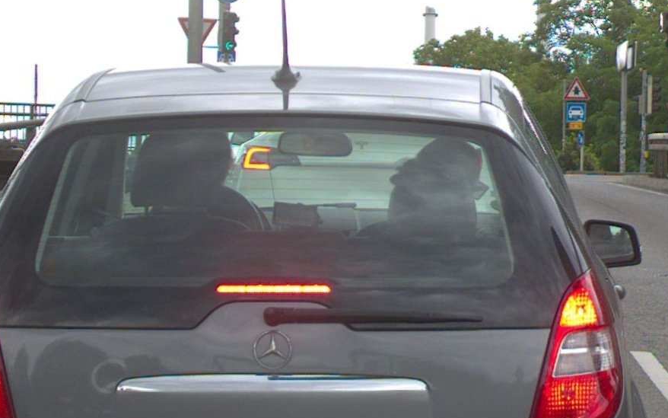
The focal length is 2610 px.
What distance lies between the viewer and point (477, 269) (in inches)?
242

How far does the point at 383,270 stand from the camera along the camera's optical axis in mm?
6187

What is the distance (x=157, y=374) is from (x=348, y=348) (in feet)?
1.39

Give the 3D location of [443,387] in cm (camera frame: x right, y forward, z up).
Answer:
(24, 570, -39)

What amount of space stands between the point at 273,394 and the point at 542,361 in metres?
0.59

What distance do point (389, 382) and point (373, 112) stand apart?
597mm

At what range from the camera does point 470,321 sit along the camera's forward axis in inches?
230

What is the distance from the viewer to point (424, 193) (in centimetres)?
596

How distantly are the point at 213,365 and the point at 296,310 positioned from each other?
227 mm

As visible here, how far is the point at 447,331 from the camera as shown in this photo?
232 inches

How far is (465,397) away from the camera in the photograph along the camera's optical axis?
5725 mm

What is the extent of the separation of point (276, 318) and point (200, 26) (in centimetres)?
4863

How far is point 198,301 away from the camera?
6255mm

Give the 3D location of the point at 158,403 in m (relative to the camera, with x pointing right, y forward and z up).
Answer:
(-0.38, 5.71, -0.42)

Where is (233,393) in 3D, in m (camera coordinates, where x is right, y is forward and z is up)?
(-0.22, 5.76, -0.40)

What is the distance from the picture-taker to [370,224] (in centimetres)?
578

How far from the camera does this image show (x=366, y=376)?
226 inches
